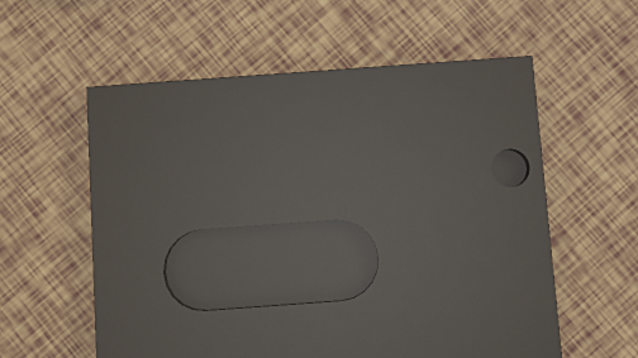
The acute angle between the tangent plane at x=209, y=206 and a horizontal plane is 0 deg.
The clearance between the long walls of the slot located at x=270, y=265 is 0.03 metres.
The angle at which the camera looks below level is 86 deg.
